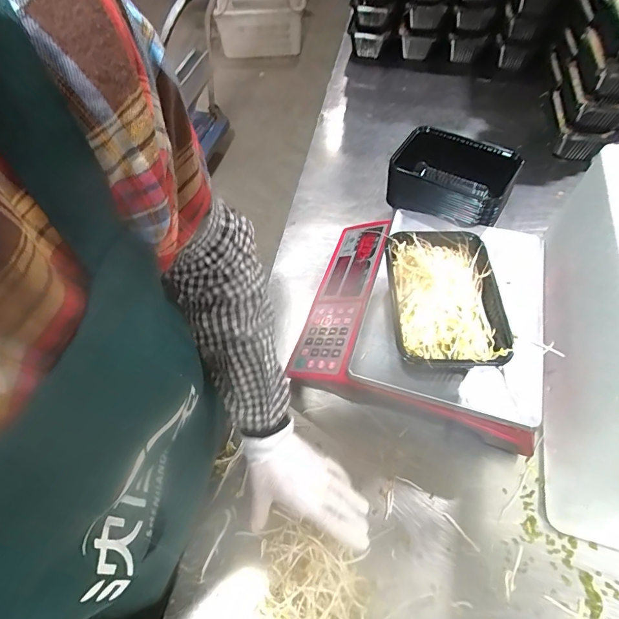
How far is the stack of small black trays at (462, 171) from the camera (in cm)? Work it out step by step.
Endpoints: (388, 162), (510, 193)
Physical size ~ 20.0 cm
Size in the image = sqrt((510 - 388)**2 + (193 - 162)**2) = 126 px
Focal length ~ 390 px
Distance = focal length * physical size / size in the image = 390 * 20.0 / 126 = 61.9 cm
